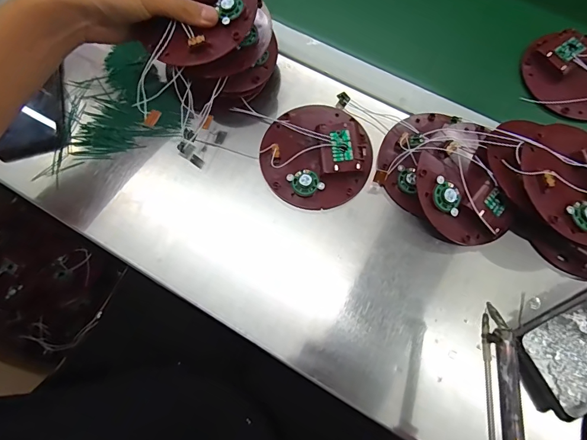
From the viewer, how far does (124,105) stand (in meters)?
0.45

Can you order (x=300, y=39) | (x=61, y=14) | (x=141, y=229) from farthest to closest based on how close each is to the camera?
1. (x=300, y=39)
2. (x=141, y=229)
3. (x=61, y=14)

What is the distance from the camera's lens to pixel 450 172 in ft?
1.22

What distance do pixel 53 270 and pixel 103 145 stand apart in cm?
53.9

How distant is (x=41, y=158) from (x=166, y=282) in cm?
21.3

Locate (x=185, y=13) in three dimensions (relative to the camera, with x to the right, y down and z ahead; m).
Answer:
(-0.101, -0.193, 0.344)

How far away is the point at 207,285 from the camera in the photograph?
391mm

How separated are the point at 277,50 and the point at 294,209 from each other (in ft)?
0.62

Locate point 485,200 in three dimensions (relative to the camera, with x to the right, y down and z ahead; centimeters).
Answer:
(18.7, -1.9, 36.1)

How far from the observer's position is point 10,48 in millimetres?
319

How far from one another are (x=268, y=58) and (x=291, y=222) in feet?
0.62

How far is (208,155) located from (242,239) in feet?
0.41

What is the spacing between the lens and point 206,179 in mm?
424

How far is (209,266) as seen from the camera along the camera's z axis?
397 millimetres

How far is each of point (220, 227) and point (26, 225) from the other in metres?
0.65

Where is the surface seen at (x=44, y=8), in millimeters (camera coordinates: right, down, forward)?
(-207, -176, 311)

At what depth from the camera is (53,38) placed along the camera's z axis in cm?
33.5

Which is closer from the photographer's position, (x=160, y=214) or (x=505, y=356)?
(x=505, y=356)

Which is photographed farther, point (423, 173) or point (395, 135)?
point (395, 135)

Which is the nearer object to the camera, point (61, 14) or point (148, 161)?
point (61, 14)

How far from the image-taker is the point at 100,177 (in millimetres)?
427

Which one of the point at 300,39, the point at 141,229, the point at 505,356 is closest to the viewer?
the point at 505,356

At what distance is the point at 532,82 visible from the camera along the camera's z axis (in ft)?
1.40
